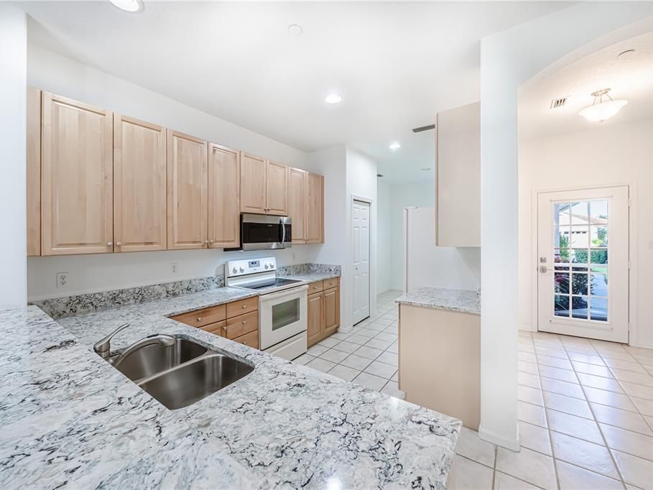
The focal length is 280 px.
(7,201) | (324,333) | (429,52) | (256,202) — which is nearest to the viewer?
(7,201)

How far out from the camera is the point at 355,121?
3225 mm

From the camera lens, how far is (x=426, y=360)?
7.48ft

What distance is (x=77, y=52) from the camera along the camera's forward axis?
6.51ft

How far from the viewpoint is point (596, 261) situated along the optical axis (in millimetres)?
3765

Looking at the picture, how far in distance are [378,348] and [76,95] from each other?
3.88 m

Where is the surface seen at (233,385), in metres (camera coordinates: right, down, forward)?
(-0.33, 0.50, 0.97)

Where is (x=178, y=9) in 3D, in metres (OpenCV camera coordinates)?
(-0.88, -1.39, 1.62)

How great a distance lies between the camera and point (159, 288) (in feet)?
8.46

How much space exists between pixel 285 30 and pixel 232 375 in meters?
2.07

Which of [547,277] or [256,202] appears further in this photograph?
[547,277]

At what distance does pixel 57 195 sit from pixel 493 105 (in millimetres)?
2914

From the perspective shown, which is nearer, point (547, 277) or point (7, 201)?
point (7, 201)

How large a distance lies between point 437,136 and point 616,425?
2580 mm

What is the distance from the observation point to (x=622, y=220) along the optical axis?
3.59 meters

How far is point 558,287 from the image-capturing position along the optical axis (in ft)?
13.1

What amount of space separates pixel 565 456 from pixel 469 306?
3.49 feet

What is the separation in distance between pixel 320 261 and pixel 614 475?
342 cm

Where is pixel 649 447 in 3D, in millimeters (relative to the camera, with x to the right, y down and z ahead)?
(2170, 1360, 1898)

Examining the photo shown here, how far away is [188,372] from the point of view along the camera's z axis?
1.27 metres

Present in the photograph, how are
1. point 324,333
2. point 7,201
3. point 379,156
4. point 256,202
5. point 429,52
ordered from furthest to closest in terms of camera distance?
point 379,156, point 324,333, point 256,202, point 429,52, point 7,201

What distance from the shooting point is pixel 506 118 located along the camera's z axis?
1.81 meters

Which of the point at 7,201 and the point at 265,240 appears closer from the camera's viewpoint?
the point at 7,201
